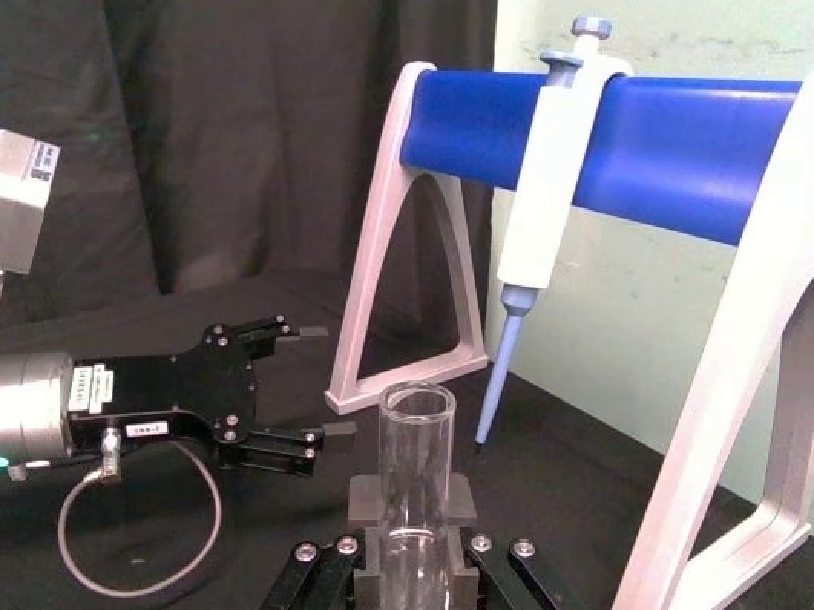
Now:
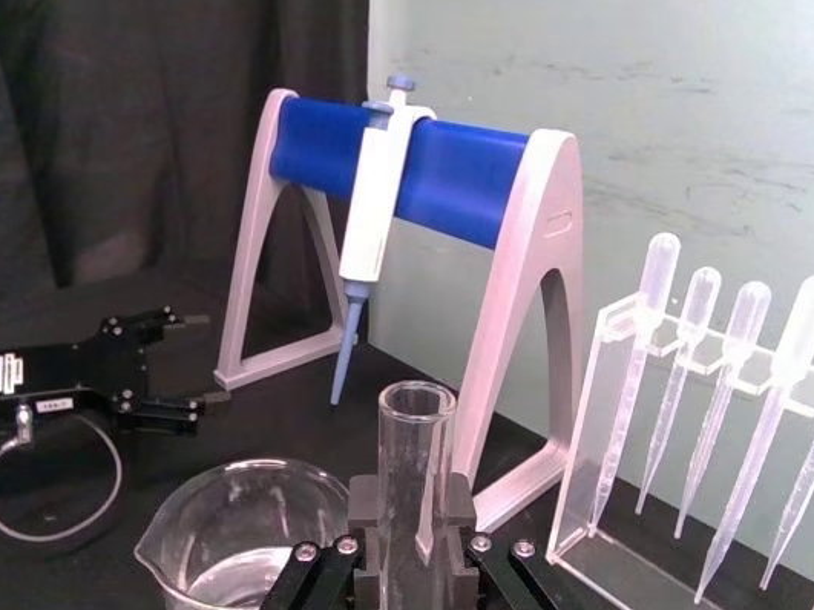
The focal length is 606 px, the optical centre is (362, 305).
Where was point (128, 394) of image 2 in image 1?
[232, 421]
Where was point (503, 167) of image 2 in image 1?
[753, 129]
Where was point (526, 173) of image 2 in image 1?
[796, 133]
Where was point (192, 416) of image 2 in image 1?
[309, 451]
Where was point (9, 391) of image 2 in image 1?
[96, 410]
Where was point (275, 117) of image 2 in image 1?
[409, 94]
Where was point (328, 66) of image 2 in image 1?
[453, 58]
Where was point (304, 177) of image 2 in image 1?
[443, 162]
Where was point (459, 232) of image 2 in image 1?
[675, 222]
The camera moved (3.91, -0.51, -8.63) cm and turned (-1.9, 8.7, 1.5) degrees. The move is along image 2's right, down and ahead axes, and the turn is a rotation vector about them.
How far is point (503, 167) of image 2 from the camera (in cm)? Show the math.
In image 1: (753, 129)
Lens distortion: small
With the camera's turn undone = (753, 129) rotated by (1.9, -8.7, -1.5) degrees = (632, 114)
Parallax in x = 632 - 503 = 129 px
Pixels from centre = 632 - 362 = 270 px
Depth = (focal length * move right - pixels from centre * move ahead) / parallax = (606 * 3.91 - 270 * (-8.63)) / 129 = (2369.46 - (-2330.1)) / 129 = 4699.56 / 129 = 36.4 cm
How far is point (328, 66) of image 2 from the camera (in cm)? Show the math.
In image 1: (453, 58)
Lens distortion: small
With the camera's turn undone = (453, 58) rotated by (1.9, -8.7, -1.5) degrees = (354, 36)
Parallax in y = 36 - 66 = -30 px
Pixels from centre = 36 - 305 = -269 px
Depth = (focal length * move down - pixels from centre * move ahead) / parallax = (606 * (-0.51) - (-269) * (-8.63)) / (-30) = (-309.06 - 2321.47) / (-30) = -2630.53 / (-30) = 87.7 cm
